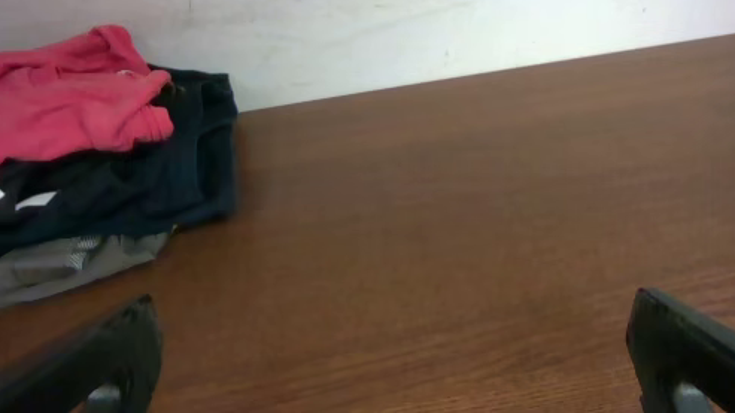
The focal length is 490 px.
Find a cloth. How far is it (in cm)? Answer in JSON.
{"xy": [40, 270], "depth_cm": 34.8}
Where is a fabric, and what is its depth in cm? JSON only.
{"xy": [160, 187], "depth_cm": 37.6}
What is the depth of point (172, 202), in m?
0.379
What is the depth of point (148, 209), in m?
0.373
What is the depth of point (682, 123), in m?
0.476
